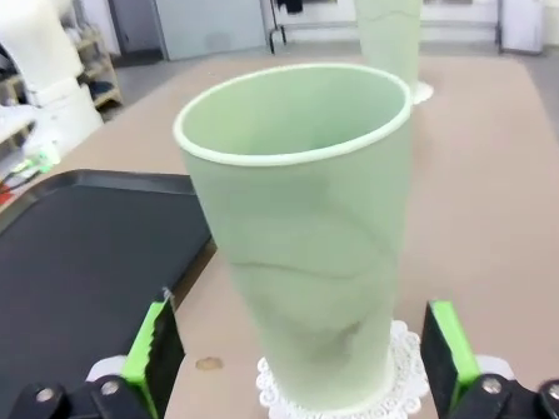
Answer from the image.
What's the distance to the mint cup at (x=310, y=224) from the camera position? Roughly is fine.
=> 5 inches
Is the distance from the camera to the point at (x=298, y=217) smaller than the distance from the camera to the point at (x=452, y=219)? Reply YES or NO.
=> YES
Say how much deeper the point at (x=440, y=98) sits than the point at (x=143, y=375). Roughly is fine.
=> 17 inches
